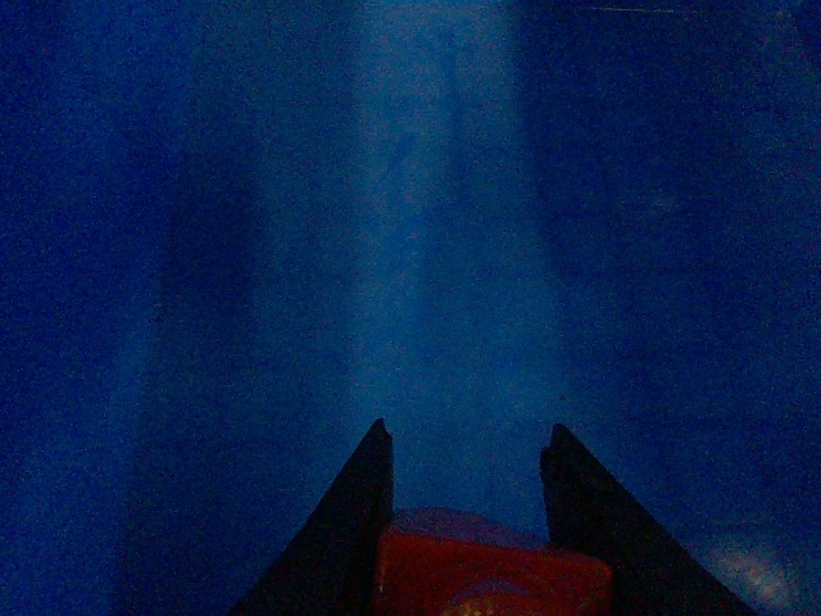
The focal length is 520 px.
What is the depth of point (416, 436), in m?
0.198
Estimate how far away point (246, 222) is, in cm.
22.8
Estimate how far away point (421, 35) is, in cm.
27.1
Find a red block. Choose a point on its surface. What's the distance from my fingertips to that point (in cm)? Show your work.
Where the fingertips would meet: pixel (465, 436), depth ≈ 10.1 cm
Red block: pixel (488, 579), depth ≈ 6.5 cm
Ahead = object depth - fingertip depth = 6.5 - 10.1 = -3.6 cm
Right of the fingertips ≈ 0.0 cm
Down from the fingertips ≈ 1.0 cm
Straight-line distance = √(ahead² + right² + down²) = √((-3.6)² + 0.0² + 1.0²) = 3.7 cm
